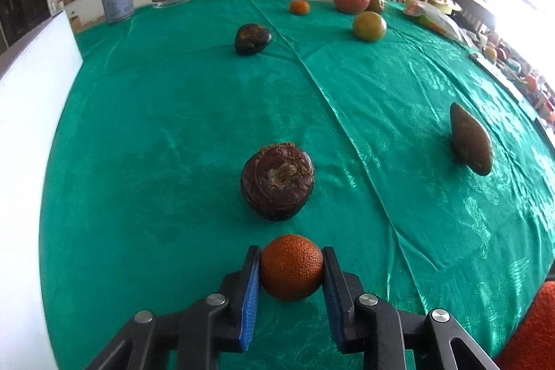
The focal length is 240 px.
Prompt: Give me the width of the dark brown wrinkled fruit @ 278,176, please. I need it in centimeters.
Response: 4.3

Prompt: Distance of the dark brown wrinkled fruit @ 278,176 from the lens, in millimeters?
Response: 132

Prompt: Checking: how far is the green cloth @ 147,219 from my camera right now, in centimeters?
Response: 13.3

